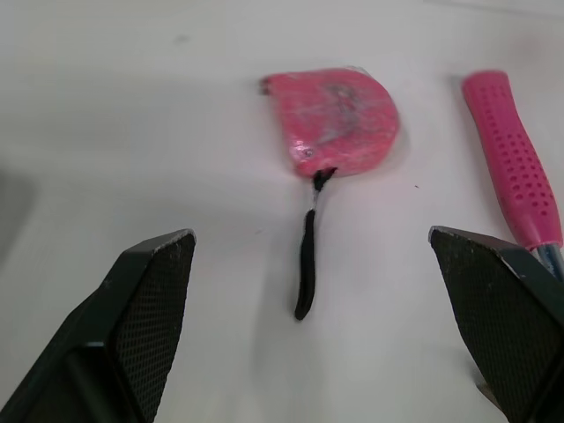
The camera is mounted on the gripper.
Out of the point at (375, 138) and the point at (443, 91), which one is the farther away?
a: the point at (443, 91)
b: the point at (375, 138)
a: the point at (443, 91)
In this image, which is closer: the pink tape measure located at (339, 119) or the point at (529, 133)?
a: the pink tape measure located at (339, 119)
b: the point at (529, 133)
a: the pink tape measure located at (339, 119)
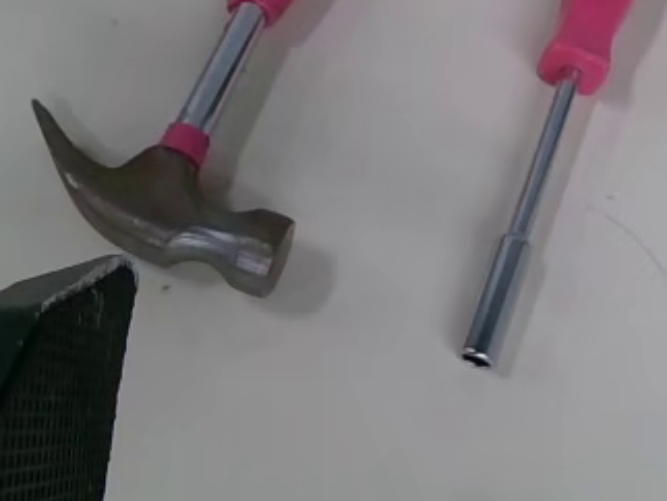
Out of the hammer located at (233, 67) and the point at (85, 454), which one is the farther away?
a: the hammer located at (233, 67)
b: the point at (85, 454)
a: the hammer located at (233, 67)
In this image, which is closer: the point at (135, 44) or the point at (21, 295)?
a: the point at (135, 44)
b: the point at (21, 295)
b: the point at (21, 295)
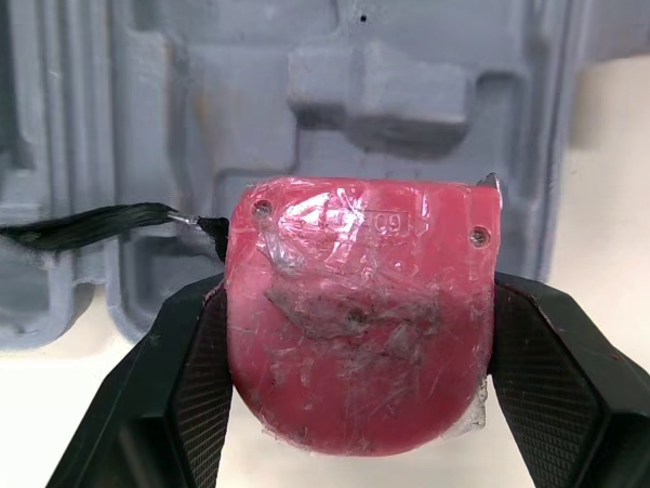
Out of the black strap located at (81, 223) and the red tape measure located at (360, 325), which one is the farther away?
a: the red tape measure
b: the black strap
b: the black strap
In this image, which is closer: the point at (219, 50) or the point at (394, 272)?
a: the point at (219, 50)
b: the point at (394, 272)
b: the point at (394, 272)
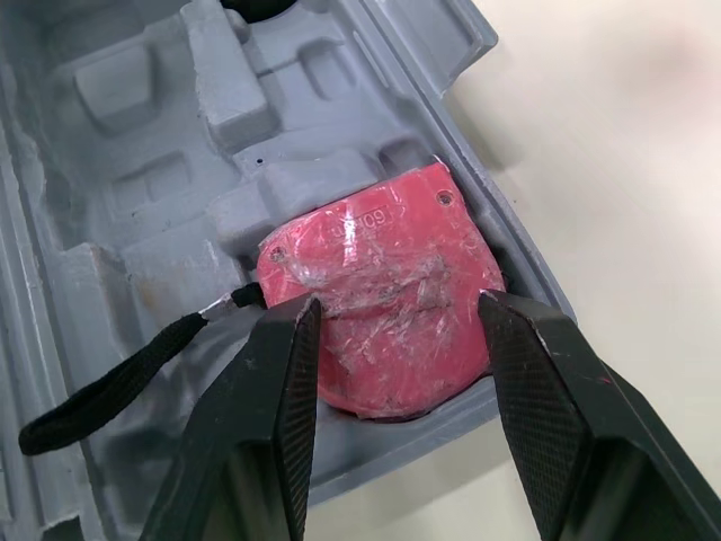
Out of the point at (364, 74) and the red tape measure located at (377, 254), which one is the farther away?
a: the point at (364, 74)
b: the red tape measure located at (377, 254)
a: the point at (364, 74)
